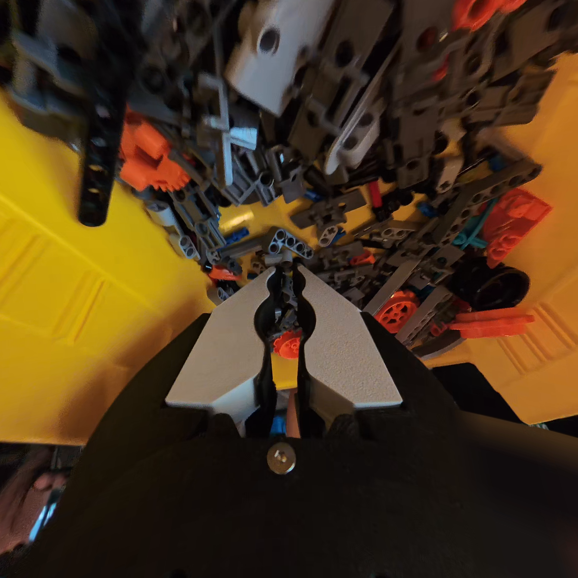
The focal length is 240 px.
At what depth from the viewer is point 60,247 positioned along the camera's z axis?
77 millimetres

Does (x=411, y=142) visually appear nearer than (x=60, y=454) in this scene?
Yes

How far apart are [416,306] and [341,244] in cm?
7.7

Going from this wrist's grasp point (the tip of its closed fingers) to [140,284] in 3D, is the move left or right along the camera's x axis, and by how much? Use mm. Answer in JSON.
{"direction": "left", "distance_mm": 65}

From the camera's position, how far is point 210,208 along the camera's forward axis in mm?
107

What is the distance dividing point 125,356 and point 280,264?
0.084 m

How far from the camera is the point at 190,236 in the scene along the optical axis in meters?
0.129

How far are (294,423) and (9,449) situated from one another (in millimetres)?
3174

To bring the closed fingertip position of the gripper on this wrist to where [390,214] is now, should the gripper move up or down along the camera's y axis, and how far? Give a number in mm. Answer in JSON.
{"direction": "up", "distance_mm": 26}

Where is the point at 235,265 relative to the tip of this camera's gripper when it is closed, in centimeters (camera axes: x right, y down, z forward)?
(-3.3, 0.0, 0.1)

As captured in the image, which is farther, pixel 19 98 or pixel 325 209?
pixel 325 209

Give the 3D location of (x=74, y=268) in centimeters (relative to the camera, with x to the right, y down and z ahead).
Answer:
(-7.1, -0.7, 8.1)

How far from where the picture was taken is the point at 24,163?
0.230ft

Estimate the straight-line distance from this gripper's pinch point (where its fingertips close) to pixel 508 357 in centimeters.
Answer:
16.7

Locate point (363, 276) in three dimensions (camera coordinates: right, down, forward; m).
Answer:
(0.050, -0.009, 0.164)

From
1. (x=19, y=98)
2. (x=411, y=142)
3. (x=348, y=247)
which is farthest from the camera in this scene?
(x=348, y=247)

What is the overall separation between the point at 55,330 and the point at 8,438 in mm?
28

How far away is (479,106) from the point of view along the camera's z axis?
0.091m

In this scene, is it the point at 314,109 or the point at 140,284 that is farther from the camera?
the point at 140,284

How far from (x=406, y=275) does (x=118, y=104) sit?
0.155 meters

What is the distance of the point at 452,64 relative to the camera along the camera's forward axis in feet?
0.211

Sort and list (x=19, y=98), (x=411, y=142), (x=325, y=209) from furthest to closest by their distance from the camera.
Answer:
(x=325, y=209), (x=411, y=142), (x=19, y=98)

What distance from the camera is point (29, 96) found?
0.200 feet

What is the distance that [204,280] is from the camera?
0.516 ft

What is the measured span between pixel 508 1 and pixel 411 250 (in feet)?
0.329

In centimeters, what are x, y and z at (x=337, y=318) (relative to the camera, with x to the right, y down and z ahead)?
(1.8, 1.1, 9.3)

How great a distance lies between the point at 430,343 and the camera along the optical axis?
0.191 meters
